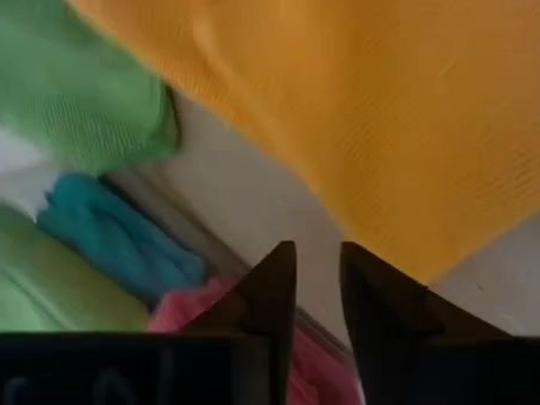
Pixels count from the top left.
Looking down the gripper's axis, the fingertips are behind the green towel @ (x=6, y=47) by 8.0 cm.
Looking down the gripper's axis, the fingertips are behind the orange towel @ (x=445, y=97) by 1.0 cm.
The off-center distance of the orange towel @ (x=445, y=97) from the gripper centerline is 3.2 cm right.
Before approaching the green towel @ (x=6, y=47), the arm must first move 13.4 cm left and 6.0 cm up.
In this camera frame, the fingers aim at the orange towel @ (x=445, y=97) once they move up.
